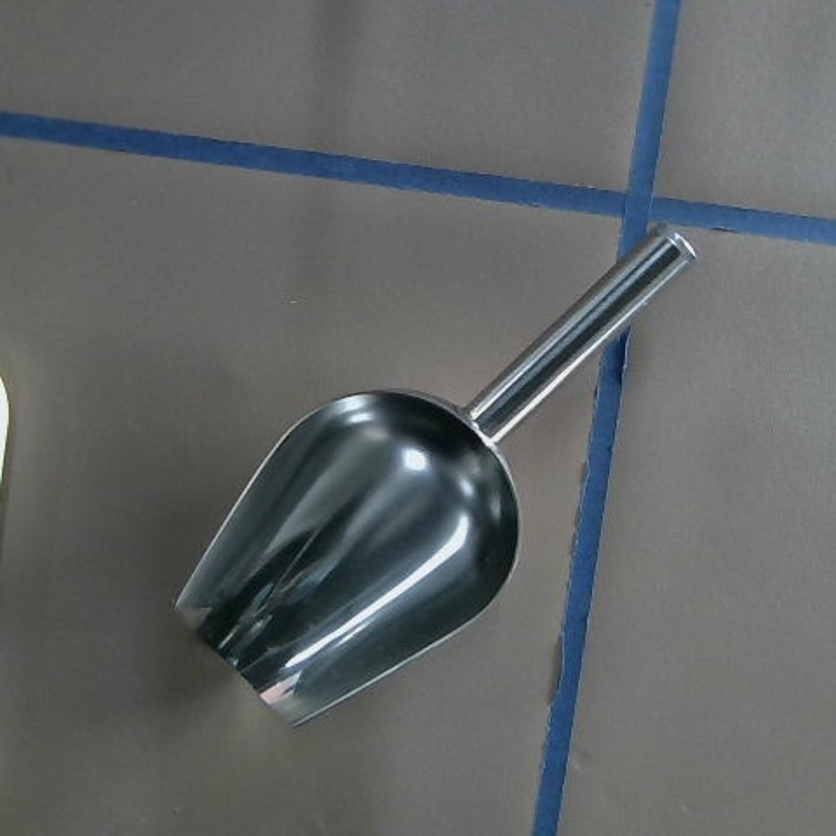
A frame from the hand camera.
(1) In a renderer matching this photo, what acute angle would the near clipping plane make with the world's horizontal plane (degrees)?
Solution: 4
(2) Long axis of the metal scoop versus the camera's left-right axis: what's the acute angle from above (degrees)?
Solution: 46
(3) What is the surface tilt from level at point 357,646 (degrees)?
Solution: 9
